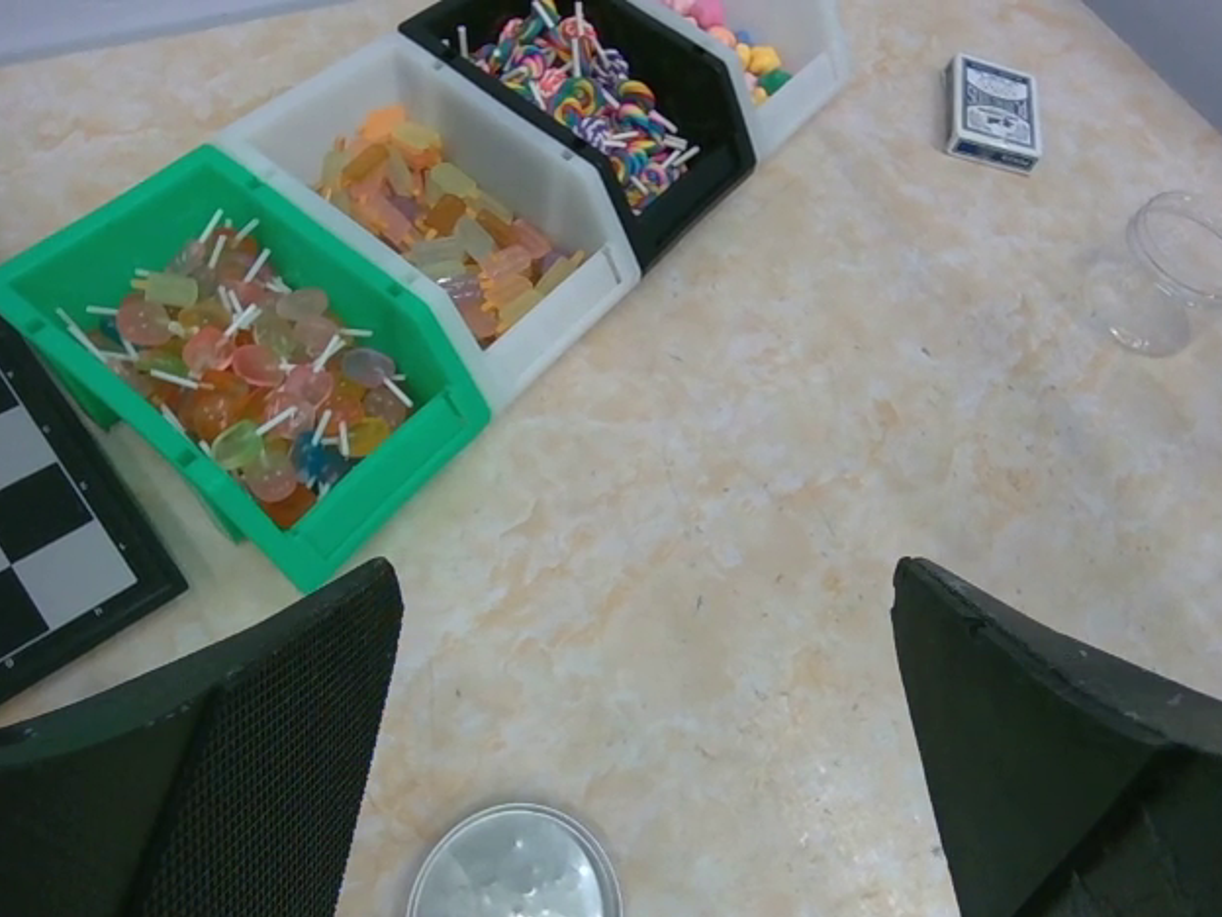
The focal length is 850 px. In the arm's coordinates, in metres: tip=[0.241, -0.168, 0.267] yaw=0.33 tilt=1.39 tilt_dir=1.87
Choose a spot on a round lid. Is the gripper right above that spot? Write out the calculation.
Round lid: pixel (514, 882)
Going straight down, the gripper lands at: (555, 801)
Error right in the image ≈ -0.016 m
Error up in the image ≈ -0.032 m
Image right, in the arm's axes = (cos(yaw), sin(yaw)) = (cos(0.33), sin(0.33)) = (0.946, 0.324)
Image up, in the arm's axes = (-sin(yaw), cos(yaw)) = (-0.324, 0.946)
Move = error right × image right + error up × image up = -0.016 × (0.946, 0.324) + (-0.032) × (-0.324, 0.946) = (-0.005, -0.035) m
New position = tip + move = (0.241, -0.168) + (-0.005, -0.035) = (0.236, -0.203) m
Distance to move = √((-0.005)² + (-0.035)²) = 0.035 m
Lined up (within 0.02 m)? 0.035 ≥ 0.02, so no
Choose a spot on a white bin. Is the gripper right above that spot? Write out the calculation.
White bin: pixel (531, 175)
Going straight down, the gripper lands at: (555, 801)
Error right in the image ≈ -0.034 m
Error up in the image ≈ 0.303 m
Image right, in the arm's axes = (cos(yaw), sin(yaw)) = (cos(0.33), sin(0.33)) = (0.946, 0.324)
Image up, in the arm's axes = (-sin(yaw), cos(yaw)) = (-0.324, 0.946)
Move = error right × image right + error up × image up = -0.034 × (0.946, 0.324) + 0.303 × (-0.324, 0.946) = (-0.130, 0.276) m
New position = tip + move = (0.241, -0.168) + (-0.130, 0.276) = (0.111, 0.108) m
Distance to move = √((-0.130)² + 0.276²) = 0.305 m
Lined up (within 0.02 m)? 0.305 ≥ 0.02, so no
